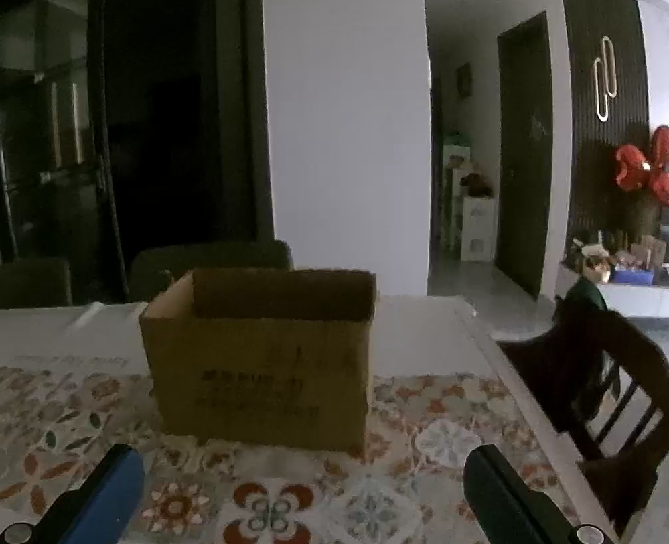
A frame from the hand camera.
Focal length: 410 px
[INFO] camera range to the point at (242, 19): 142 centimetres
[INFO] the point at (49, 387)–the point at (282, 309) distance: 39 centimetres
[INFO] the point at (316, 199) z distance from camera: 152 centimetres
[INFO] the point at (530, 25) z distance from camera: 241 centimetres
[INFO] estimated depth of the point at (282, 309): 51 centimetres
[INFO] the point at (623, 448) camera depth: 44 centimetres
[INFO] the point at (49, 387) depth value: 50 centimetres
[INFO] point-to-point distance the point at (128, 332)–the point at (242, 19): 135 centimetres
